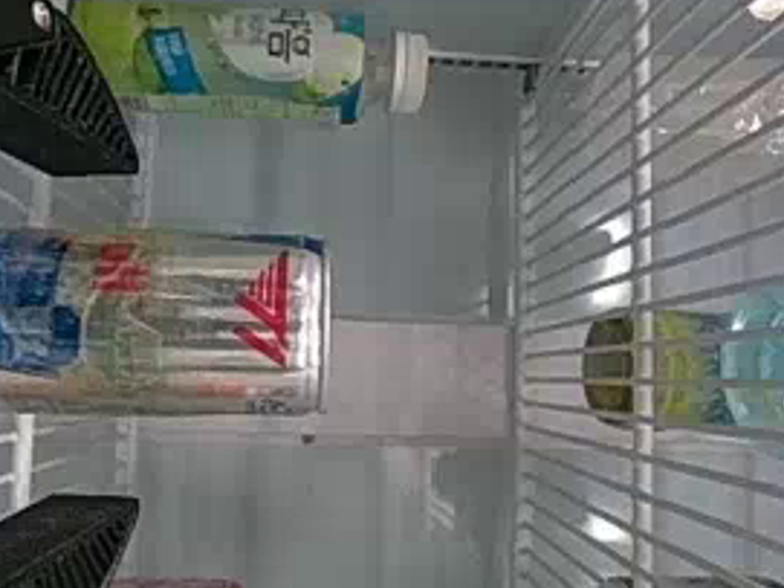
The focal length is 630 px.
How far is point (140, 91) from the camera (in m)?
0.314
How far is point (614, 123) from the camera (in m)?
0.354
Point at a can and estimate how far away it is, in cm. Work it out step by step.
Location: (154, 322)
Opposite edges: (82, 236), (82, 412)
Size in the image = 412 - 236 = 176 px
True size ≈ 4.8 cm
Depth = focal length * true size / size in the image = 630 * 4.8 / 176 = 17.2 cm
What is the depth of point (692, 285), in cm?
48.9
